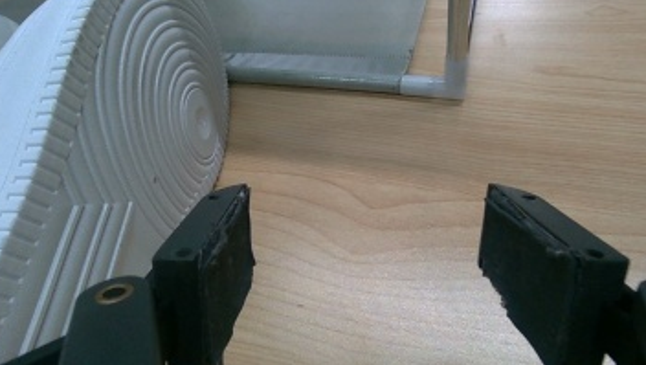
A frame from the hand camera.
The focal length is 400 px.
distance camera the spot at (105, 219)
[A] 13.6 centimetres
[B] 29.5 centimetres
[A]
Is the gap between the camera and the spot at (545, 226) smaller than 3 centimetres?
[A] No
[B] Yes
[A]
For this image, determine the depth of the spot at (523, 129).
[A] 20.4 centimetres
[B] 35.4 centimetres
[A]
Checking: how far is the spot at (545, 226) from the spot at (467, 15)?
[A] 22.2 centimetres
[B] 14.3 centimetres
[B]
Looking at this photo, is the spot at (584, 57) or the spot at (467, 15) farther from where the picture was taken?
[A] the spot at (584, 57)
[B] the spot at (467, 15)
[A]
